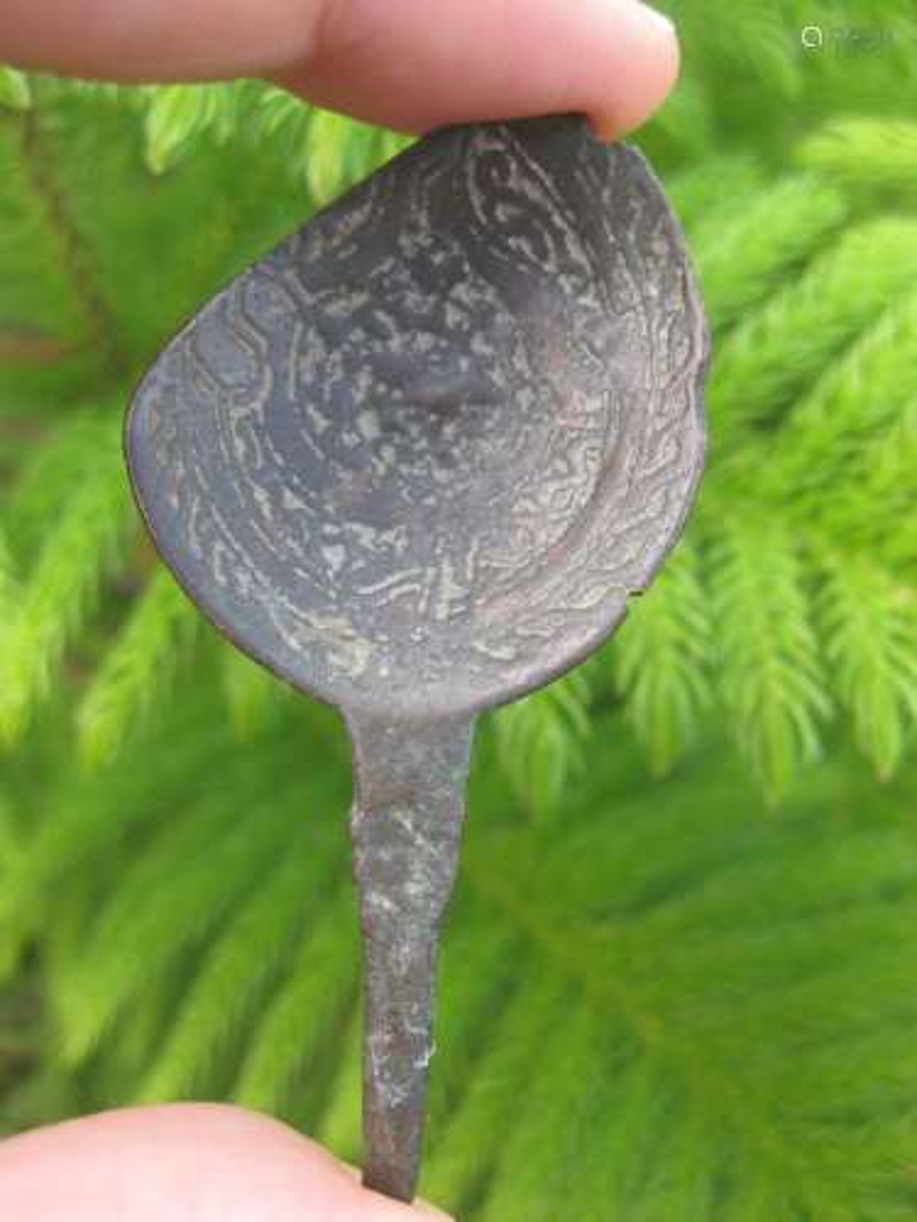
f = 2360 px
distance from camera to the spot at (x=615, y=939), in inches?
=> 10.5
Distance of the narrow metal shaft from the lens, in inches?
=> 7.0
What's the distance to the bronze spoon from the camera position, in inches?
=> 7.8
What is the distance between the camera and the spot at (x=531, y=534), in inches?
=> 7.6
